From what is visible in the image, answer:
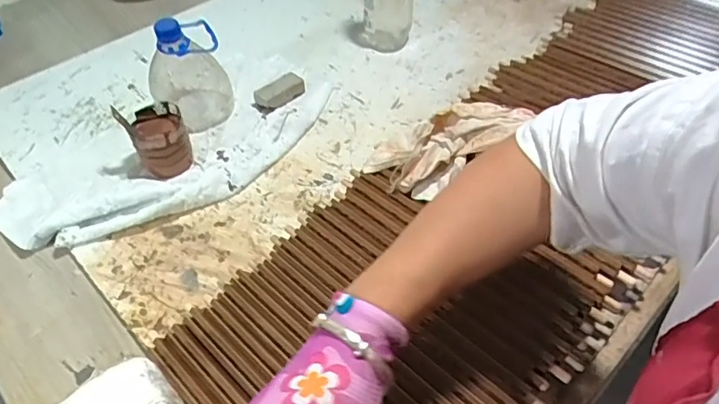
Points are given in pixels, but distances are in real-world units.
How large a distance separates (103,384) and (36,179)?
383mm

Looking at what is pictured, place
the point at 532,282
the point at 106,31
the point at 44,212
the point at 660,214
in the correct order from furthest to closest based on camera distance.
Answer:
1. the point at 106,31
2. the point at 44,212
3. the point at 532,282
4. the point at 660,214

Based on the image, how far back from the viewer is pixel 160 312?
515 millimetres

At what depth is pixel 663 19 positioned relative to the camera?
729 millimetres

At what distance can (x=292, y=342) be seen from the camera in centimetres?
43.6

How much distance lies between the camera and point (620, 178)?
0.949ft

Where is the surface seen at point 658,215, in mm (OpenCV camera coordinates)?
(163, 7, 281)

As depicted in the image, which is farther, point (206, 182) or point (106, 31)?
point (106, 31)

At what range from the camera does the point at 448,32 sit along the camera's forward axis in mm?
834

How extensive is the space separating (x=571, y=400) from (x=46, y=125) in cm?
72.8

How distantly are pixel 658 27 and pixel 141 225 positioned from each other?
2.417 ft

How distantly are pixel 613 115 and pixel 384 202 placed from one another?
0.901 feet

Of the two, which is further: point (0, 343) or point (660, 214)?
point (0, 343)

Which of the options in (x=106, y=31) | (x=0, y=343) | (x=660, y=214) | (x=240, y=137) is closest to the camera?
(x=660, y=214)

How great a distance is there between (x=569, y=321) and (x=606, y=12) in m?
0.520

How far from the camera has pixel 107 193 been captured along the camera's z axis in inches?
23.08

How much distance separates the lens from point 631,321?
501 millimetres

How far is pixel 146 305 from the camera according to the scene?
52.1cm

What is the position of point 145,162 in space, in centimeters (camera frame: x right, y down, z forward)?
(-26.3, -4.8, 63.6)

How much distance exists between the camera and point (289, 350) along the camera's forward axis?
432 mm

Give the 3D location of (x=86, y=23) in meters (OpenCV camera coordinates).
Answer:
(-0.488, -0.319, 0.924)

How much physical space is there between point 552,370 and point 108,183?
0.525 metres
